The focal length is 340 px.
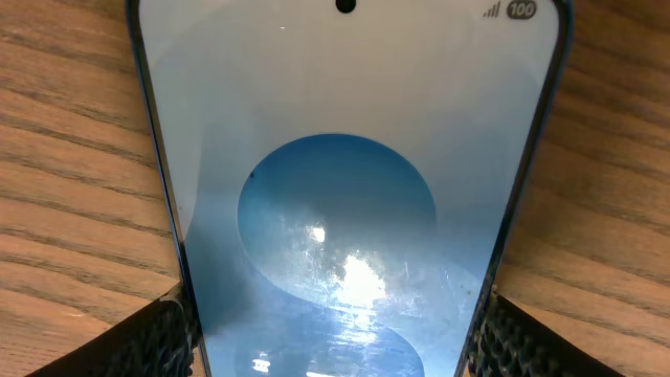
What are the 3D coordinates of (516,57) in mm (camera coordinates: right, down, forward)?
(32, -24, 61)

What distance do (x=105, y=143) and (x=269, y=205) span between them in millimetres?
40

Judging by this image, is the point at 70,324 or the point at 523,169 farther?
the point at 70,324

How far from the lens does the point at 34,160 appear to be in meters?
0.08

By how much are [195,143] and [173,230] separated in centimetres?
2.6

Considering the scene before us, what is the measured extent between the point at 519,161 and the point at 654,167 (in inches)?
1.35

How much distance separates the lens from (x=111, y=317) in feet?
0.33

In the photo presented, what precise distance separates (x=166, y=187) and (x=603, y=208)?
102 mm

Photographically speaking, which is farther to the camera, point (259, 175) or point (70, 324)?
point (70, 324)

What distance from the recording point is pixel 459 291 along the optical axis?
0.274 feet

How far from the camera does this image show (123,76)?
7.0 centimetres

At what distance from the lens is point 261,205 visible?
7.5cm

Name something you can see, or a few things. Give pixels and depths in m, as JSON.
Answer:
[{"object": "phone", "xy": [335, 157], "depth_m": 0.070}]

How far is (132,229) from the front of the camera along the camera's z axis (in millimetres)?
87

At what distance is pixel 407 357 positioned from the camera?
9.3cm

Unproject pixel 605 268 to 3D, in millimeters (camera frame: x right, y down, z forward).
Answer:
(71, 21, 89)

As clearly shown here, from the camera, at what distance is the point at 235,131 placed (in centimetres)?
6.8
